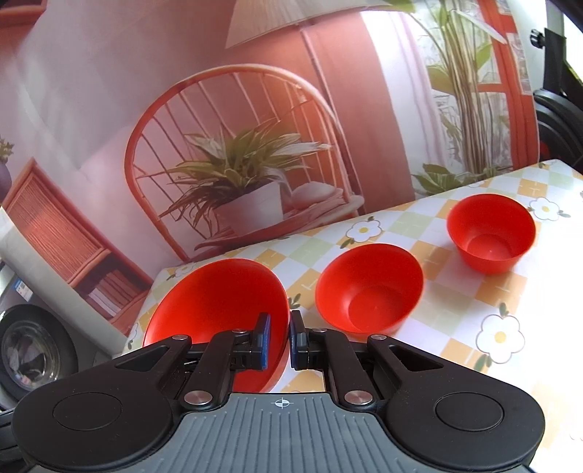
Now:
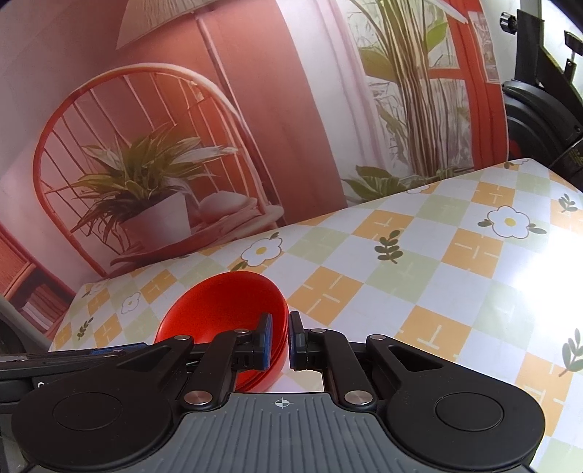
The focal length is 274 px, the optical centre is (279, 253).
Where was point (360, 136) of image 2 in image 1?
[426, 139]
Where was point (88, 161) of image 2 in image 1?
[190, 149]
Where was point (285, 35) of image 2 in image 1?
[372, 52]
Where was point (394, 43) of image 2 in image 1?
[453, 63]
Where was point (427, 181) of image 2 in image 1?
[476, 177]
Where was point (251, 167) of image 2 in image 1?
[340, 162]
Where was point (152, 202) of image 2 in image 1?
[248, 189]
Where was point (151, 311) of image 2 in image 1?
hidden
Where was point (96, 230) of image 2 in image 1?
[187, 214]
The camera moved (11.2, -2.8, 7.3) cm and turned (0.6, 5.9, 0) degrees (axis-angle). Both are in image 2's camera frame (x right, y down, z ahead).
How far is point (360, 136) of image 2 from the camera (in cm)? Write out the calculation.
In image 1: (426, 139)
Lens distortion: too large to triangulate
Depth by eye: about 40.9 cm
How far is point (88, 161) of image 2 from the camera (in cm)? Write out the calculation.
In image 1: (190, 149)
Lens distortion: too large to triangulate
Depth by eye: about 35.0 cm
